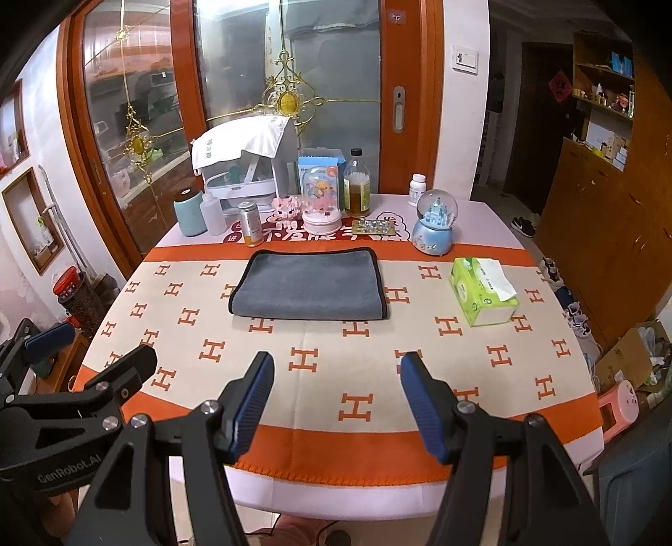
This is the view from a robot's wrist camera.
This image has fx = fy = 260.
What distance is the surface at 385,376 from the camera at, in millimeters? approx. 385 millimeters
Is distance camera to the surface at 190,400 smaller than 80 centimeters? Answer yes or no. yes
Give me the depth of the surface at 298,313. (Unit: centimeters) approx. 46.1 centimeters
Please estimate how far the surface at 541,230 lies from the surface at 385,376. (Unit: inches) approx. 95.2 inches
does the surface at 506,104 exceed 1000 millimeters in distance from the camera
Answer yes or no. yes
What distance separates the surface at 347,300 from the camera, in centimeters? approx. 47.4 centimeters
